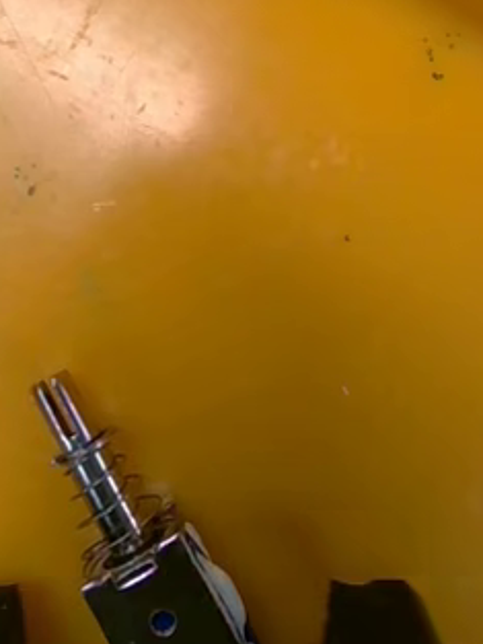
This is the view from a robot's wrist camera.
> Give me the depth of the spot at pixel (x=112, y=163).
Roughly 106 mm.
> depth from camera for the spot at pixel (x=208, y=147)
Estimated at 107 mm.
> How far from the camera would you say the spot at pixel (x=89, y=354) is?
I'd estimate 107 mm.
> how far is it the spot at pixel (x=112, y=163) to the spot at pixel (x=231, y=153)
It comes to 16 mm.
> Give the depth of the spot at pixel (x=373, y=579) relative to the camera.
Close to 113 mm.
